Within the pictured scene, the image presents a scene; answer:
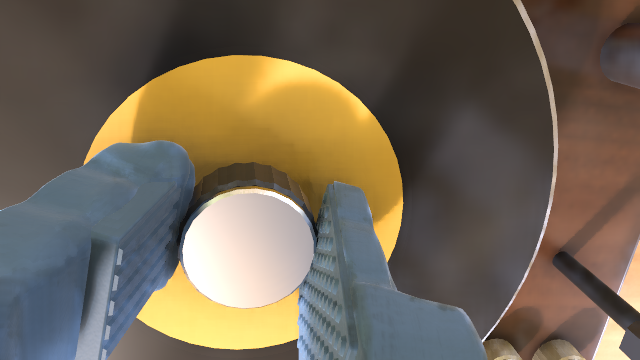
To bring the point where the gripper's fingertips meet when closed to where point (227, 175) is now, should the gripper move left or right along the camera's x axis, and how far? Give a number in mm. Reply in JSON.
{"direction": "left", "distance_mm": 19}

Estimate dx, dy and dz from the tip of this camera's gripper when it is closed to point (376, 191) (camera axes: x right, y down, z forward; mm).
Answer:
(18, -11, 2)

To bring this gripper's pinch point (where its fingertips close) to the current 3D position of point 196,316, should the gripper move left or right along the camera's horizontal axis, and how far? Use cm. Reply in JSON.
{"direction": "left", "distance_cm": 3.2}

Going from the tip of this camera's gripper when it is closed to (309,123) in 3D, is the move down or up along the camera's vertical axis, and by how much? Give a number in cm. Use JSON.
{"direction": "up", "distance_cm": 2.9}

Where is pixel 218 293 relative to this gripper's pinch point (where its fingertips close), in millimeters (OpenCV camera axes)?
(-22, 13, -16)

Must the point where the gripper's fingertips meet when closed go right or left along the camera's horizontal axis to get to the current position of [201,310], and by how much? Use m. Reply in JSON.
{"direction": "left", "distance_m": 0.031}

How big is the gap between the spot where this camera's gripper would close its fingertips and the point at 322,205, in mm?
10

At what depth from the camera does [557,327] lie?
9.57 inches

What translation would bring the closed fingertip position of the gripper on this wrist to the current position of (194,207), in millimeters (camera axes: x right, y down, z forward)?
(-26, -8, -22)

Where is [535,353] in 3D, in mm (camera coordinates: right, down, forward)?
(98, 79, 244)

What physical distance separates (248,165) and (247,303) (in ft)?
0.110

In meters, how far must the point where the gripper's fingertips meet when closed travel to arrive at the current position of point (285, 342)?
0.039

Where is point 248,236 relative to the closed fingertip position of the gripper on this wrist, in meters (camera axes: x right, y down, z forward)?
(-0.014, -0.001, -0.021)

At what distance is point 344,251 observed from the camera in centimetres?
10.3

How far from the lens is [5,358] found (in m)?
0.071

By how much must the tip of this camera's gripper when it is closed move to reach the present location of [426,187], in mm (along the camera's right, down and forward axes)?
(32, -12, 5)

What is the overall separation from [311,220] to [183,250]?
3.0 centimetres

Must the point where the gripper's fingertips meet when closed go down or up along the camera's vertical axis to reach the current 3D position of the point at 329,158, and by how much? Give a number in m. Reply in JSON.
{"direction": "up", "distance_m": 0.020}

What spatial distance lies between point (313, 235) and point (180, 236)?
0.031 meters

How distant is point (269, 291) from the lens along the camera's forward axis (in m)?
0.130
